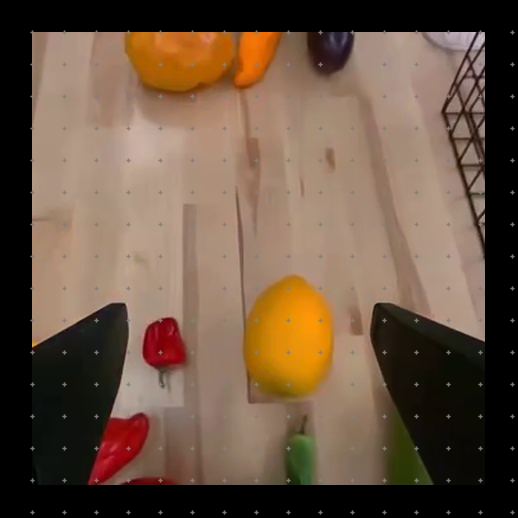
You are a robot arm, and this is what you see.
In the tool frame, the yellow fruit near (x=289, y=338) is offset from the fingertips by 3.0 cm right, 7.5 cm down and 11.3 cm forward.
